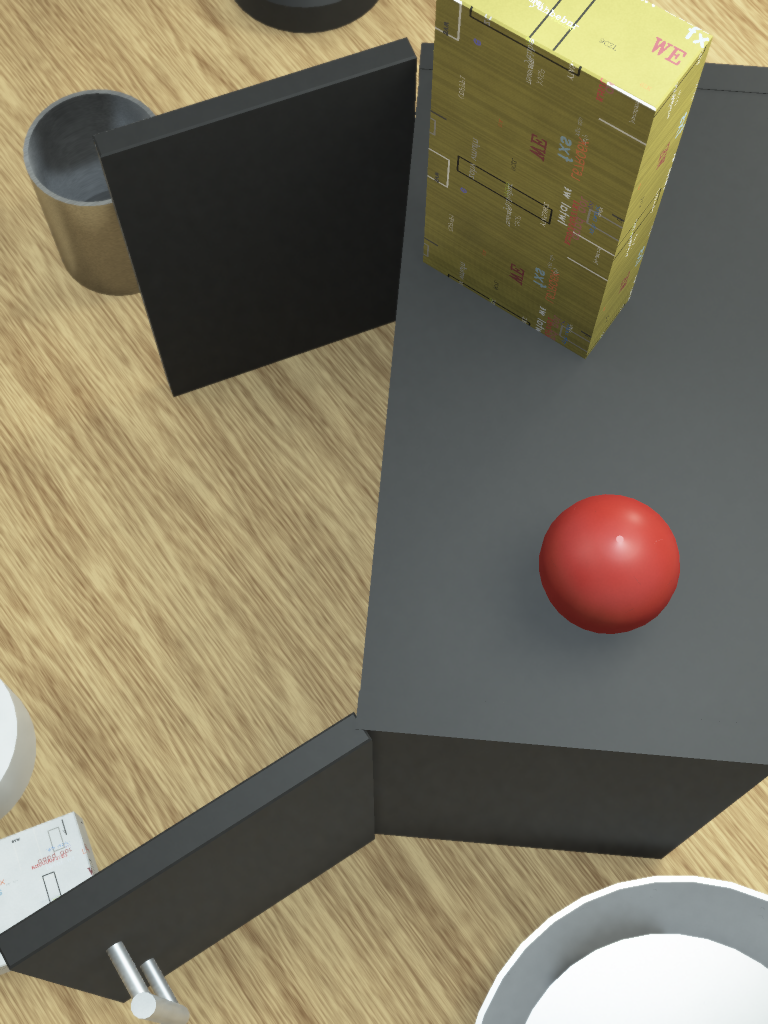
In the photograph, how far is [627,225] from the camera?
0.544m

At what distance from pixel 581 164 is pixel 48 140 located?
486 millimetres

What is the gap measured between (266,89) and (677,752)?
376 mm

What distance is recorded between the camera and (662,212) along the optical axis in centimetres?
66.8

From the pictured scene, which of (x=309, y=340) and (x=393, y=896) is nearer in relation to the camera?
(x=393, y=896)

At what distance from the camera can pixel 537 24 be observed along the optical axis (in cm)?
48.6

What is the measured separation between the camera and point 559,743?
57.1cm

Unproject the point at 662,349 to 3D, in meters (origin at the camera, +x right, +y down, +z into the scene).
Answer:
(0.127, -0.074, 0.640)

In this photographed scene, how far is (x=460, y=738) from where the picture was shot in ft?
1.879

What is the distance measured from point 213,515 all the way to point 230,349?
106 mm

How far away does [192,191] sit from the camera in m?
0.731

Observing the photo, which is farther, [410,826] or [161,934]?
[410,826]

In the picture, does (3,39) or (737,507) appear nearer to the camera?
(737,507)

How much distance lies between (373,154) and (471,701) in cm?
33.2

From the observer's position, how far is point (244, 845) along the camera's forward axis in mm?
603

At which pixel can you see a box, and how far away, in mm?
[554,151], 526 mm

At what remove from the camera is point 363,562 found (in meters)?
0.880

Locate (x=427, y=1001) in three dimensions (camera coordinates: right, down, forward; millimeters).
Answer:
(24, 273, 782)
